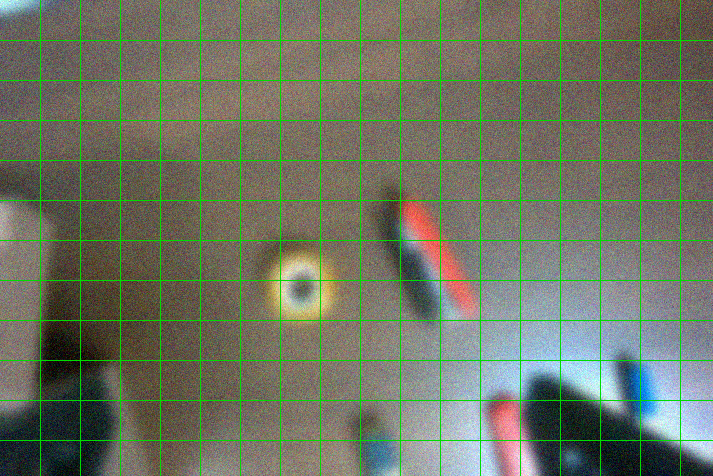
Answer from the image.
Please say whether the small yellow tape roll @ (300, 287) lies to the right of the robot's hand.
no

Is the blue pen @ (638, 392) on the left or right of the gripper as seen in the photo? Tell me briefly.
Hmm, right.

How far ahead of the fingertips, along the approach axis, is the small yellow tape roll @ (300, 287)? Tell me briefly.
Roughly 24.1 centimetres.

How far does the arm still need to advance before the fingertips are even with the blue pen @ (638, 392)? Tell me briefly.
Around 18.4 centimetres to go.

